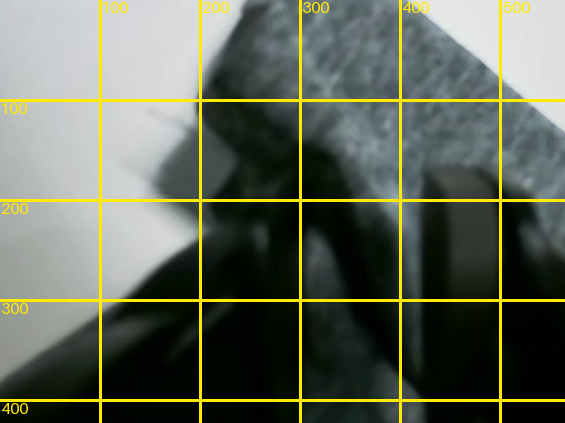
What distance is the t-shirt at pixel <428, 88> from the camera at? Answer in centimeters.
around 16.3 cm

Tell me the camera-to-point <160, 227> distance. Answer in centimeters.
around 14.2 cm

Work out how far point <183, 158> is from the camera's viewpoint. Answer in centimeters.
around 14.7 cm

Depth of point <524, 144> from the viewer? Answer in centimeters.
around 16.4 cm

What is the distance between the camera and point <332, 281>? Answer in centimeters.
around 13.5 cm

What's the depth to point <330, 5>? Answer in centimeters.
around 16.2 cm

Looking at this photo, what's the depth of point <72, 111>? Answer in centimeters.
around 14.7 cm

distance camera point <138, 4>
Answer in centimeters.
around 15.6 cm

